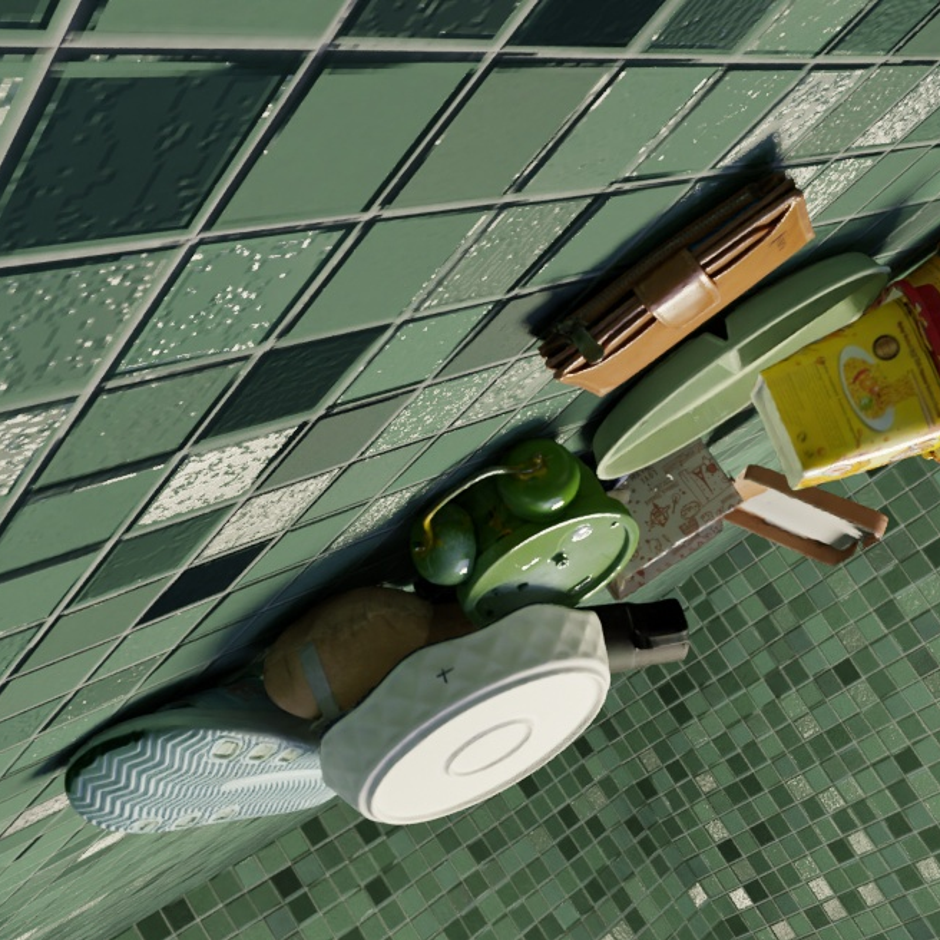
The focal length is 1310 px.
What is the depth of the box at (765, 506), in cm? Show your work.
Edge pixels: (611, 582), (884, 534)
True size ≈ 25.3 cm
Size in pixels = sqrt((884 - 611)^2 + (582 - 534)^2) = 277 px
Depth = focal length * true size / size in pixels = 1310 * 25.3 / 277 = 119.6 cm
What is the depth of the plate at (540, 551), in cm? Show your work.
Edge pixels: (416, 557), (635, 551)
True size ≈ 15.7 cm
Size in pixels = sqrt((635 - 416)^2 + (557 - 551)^2) = 219 px
Depth = focal length * true size / size in pixels = 1310 * 15.7 / 219 = 93.9 cm
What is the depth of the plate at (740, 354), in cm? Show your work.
Edge pixels: (595, 470), (875, 260)
True size ≈ 23.1 cm
Size in pixels = sqrt((875 - 595)^2 + (470 - 260)^2) = 350 px
Depth = focal length * true size / size in pixels = 1310 * 23.1 / 350 = 86.5 cm
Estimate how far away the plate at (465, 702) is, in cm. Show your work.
Edge pixels: (323, 777), (610, 662)
True size ≈ 19.9 cm
Size in pixels = sqrt((610 - 323)^2 + (777 - 662)^2) = 309 px
Depth = focal length * true size / size in pixels = 1310 * 19.9 / 309 = 84.4 cm
